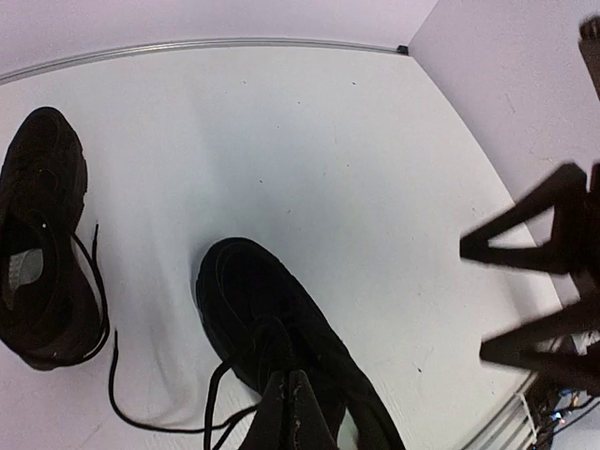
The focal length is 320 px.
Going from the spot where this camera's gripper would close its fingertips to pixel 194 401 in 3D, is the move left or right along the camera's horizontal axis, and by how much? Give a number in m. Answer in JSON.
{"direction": "left", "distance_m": 0.091}

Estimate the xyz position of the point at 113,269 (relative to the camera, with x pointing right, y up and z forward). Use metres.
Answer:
(-0.180, -0.051, 0.287)

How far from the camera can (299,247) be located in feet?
1.186

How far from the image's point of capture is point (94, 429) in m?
0.210

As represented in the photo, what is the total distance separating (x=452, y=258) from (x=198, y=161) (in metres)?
0.375

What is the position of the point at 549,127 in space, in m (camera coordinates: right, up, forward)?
(0.511, 0.183, 0.472)

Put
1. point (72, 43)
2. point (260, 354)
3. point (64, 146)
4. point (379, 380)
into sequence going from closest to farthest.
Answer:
point (260, 354) < point (64, 146) < point (379, 380) < point (72, 43)

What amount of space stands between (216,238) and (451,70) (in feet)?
2.206

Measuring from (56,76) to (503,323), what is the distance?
793mm

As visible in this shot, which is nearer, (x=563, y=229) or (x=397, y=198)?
(x=563, y=229)

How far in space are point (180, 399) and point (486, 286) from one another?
17.49 inches

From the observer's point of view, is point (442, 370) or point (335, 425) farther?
point (442, 370)

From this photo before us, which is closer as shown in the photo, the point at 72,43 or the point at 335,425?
the point at 335,425

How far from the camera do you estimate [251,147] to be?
0.406 meters

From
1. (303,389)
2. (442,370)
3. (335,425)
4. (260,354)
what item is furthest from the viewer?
(442,370)

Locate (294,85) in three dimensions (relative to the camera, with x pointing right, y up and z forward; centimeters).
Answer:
(0.5, 21.8, 49.2)

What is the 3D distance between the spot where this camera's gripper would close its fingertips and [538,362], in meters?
0.094

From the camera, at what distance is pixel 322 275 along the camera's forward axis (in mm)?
355

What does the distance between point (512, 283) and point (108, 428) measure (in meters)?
0.597

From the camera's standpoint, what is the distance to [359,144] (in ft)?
1.544

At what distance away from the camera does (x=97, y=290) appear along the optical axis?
0.272m

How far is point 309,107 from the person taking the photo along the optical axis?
0.476 m

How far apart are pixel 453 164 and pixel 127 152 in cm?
53.0

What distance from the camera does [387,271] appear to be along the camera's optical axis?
15.08 inches

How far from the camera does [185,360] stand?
0.270m

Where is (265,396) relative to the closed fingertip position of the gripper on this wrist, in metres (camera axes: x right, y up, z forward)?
(-0.007, 0.005, -0.018)

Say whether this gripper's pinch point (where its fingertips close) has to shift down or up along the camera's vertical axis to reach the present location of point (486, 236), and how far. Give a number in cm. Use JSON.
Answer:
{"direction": "up", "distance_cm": 4.3}
